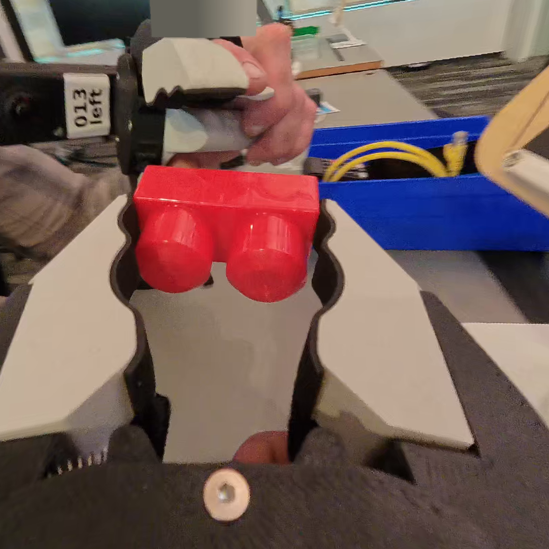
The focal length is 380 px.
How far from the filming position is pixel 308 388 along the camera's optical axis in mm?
82

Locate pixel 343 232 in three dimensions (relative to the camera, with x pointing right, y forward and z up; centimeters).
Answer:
(1.9, 11.4, 1.3)

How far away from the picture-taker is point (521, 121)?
29.3 cm

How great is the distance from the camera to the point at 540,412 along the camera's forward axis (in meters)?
0.314

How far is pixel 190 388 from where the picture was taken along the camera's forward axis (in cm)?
35.0

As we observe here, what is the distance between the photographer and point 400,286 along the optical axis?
0.318 ft

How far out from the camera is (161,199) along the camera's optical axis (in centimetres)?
12.1

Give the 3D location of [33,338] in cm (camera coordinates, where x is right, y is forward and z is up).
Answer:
(-4.9, 7.2, -1.3)

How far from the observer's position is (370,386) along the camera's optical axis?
0.073 metres

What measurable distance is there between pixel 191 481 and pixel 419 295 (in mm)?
66

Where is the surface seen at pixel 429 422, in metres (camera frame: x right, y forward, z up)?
(0.025, 0.070, -0.024)

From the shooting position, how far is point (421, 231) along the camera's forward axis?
0.469m

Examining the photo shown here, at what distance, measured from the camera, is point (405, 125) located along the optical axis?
581mm
